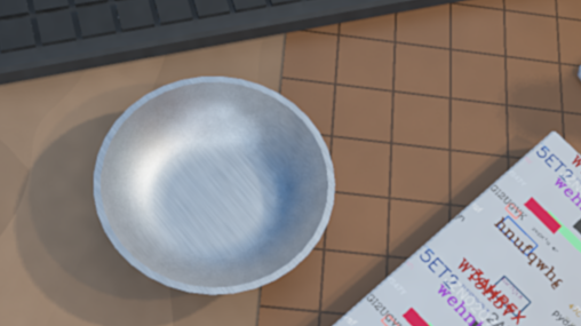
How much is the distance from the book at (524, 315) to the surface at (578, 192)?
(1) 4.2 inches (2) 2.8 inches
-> (2)
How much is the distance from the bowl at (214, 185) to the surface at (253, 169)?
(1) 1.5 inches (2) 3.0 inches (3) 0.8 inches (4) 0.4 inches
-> (3)
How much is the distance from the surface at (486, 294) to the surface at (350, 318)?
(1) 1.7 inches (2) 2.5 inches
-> (2)
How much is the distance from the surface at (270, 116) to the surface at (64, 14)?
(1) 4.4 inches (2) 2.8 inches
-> (1)
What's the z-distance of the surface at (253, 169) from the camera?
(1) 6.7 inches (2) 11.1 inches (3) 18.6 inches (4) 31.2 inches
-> (3)
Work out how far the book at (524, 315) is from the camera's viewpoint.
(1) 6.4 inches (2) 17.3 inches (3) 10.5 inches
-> (2)
